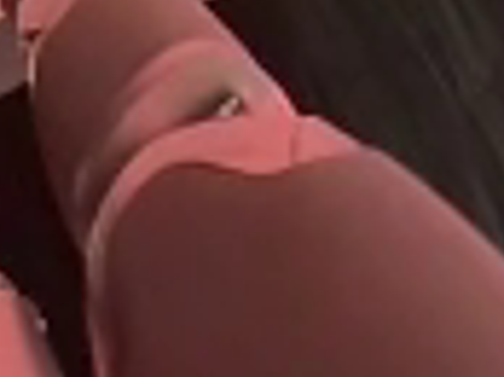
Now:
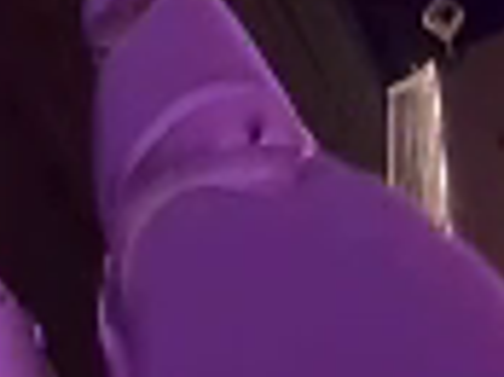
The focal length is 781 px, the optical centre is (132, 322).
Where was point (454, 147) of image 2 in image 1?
out of view
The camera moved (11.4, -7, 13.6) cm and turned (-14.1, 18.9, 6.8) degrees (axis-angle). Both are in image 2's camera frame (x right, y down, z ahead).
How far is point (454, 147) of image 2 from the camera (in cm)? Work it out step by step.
Match in image 1: out of view, so can't triangulate
Depth ≈ 277.6 cm
